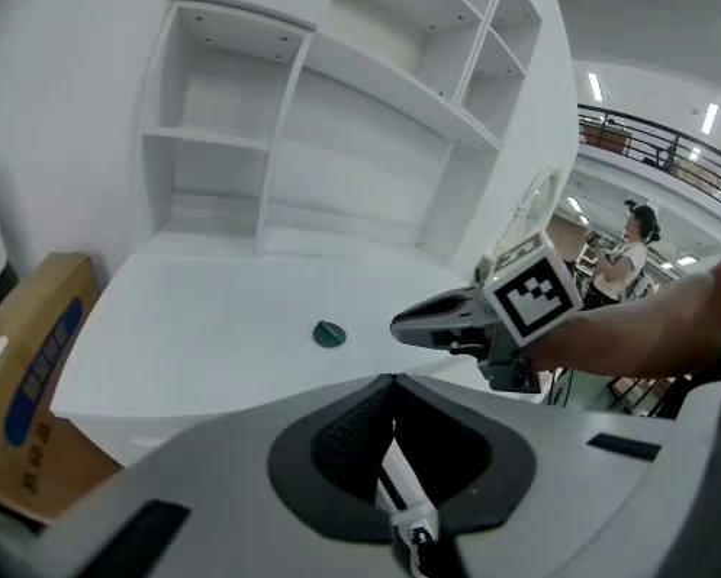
How far is pixel (212, 237) from me, looking through this camera?
Answer:
51 centimetres
how about pixel (549, 160), is it farther than 300 centimetres from the camera
Answer:
no
What distance separates pixel (518, 231) from pixel (549, 160)?
Answer:
62 centimetres
For this image, determine the depth of pixel (536, 315).
Answer:
15 centimetres
What's the camera's distance to pixel (360, 102)?
Answer:
57 centimetres
